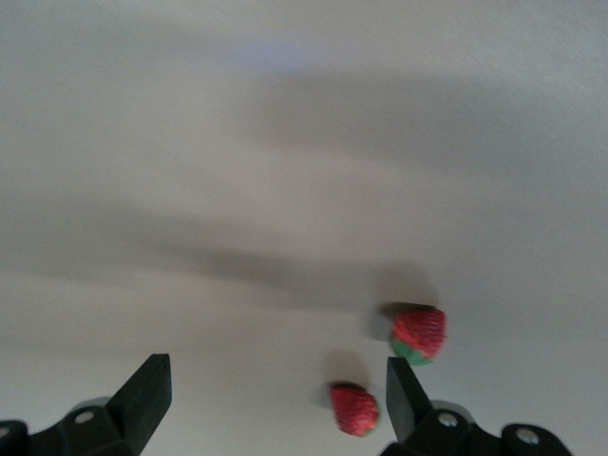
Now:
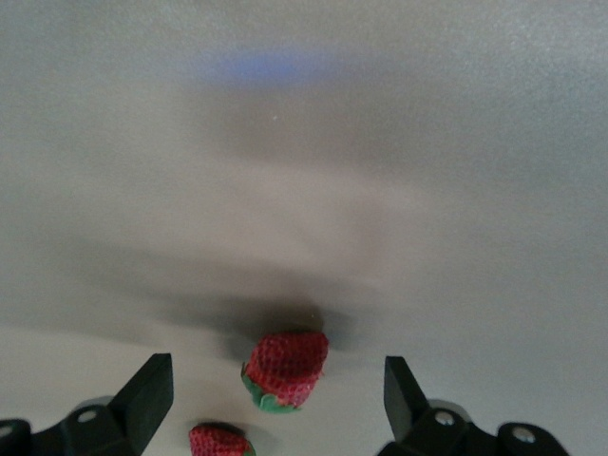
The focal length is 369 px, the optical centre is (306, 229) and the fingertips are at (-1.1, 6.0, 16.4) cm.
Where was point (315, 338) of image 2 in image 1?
[439, 313]
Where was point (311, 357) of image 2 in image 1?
[440, 326]
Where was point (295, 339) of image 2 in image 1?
[427, 314]
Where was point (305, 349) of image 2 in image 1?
[435, 320]
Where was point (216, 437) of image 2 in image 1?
[353, 393]
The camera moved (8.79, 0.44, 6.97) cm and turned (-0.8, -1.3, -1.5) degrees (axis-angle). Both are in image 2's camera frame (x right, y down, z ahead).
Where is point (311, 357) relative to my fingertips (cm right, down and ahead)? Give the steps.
Match in image 1: (440, 326)
Lens distortion: small
With the camera's turn undone = (440, 326) rotated by (0.8, 1.3, 1.5) degrees = (447, 325)
Disparity in x = 447 − 311 = 136 px
Pixels from centre = 447 − 306 = 141 px
Depth = (focal length × move right − pixels from centre × move ahead) ÷ disparity = (369 × 8.79 − 141 × 6.97) ÷ 136 = (3243.51 − 982.77) ÷ 136 = 2260.74 ÷ 136 = 16.6 cm
Right of the camera = (x − centre x) × depth ÷ focal length = (311 − 306) × 16.6 ÷ 369 = 0.2 cm
Down from the camera = (y − centre y) × depth ÷ focal length = (357 − 229) × 16.6 ÷ 369 = 5.8 cm
Offset = (right, down, depth) − fingertips = (0.2, 5.8, 16.6) − (-1.1, 6.0, 16.4) = (1.3, -0.2, 0.2) cm
Between the fingers? yes
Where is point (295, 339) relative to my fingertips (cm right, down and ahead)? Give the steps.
Match in image 1: (427, 314)
Lens distortion: small
With the camera's turn undone = (427, 314) rotated by (0.8, 1.3, 1.5) degrees = (434, 312)
Disparity in x = 434 − 295 = 139 px
Pixels from centre = 434 − 306 = 128 px
Depth = (focal length × move right − pixels from centre × move ahead) ÷ disparity = (369 × 8.79 − 128 × 6.97) ÷ 139 = (3243.51 − 892.16) ÷ 139 = 2351.35 ÷ 139 = 16.9 cm
Right of the camera = (x − centre x) × depth ÷ focal length = (295 − 306) × 16.9 ÷ 369 = -0.5 cm
Down from the camera = (y − centre y) × depth ÷ focal length = (339 − 229) × 16.9 ÷ 369 = 5.0 cm
Offset = (right, down, depth) − fingertips = (-0.5, 5.0, 16.9) − (-1.1, 6.0, 16.4) = (0.6, -1.0, 0.5) cm
Between the fingers? maybe
